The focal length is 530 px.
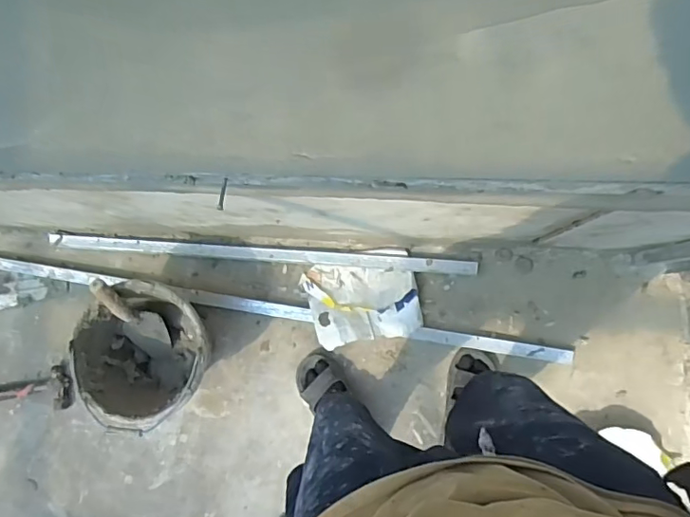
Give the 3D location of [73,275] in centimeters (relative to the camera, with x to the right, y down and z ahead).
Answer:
(-66.2, 4.2, 124.9)

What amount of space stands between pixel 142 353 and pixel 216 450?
28.5 cm

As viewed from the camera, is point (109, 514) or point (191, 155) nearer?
point (191, 155)

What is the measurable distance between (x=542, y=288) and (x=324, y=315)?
479 millimetres

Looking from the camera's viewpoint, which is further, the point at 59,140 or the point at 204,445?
the point at 204,445

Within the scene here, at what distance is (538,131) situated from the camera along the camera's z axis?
0.473 meters

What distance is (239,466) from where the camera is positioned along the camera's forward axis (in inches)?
47.35

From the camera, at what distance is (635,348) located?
1156 millimetres

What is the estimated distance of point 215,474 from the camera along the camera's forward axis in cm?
120.2

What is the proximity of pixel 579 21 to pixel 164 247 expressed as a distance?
1.019 m

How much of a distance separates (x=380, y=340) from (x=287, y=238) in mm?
317

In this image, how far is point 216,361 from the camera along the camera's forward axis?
1.226 m

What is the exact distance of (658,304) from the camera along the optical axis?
116.1cm

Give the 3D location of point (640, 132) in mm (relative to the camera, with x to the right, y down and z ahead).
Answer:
(246, -105, 469)

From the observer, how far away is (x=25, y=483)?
50.22 inches

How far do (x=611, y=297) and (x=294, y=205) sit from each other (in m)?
0.740

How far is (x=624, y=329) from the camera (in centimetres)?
116.6

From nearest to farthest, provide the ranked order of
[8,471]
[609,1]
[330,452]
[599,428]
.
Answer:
1. [609,1]
2. [330,452]
3. [599,428]
4. [8,471]

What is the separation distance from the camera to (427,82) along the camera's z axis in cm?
47.9

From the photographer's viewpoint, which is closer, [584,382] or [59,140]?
[59,140]

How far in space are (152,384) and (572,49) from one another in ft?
3.525

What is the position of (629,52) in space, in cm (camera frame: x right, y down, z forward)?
(23.4, -16.9, 46.6)

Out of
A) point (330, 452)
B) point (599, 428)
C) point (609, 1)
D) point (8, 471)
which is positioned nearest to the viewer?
point (609, 1)
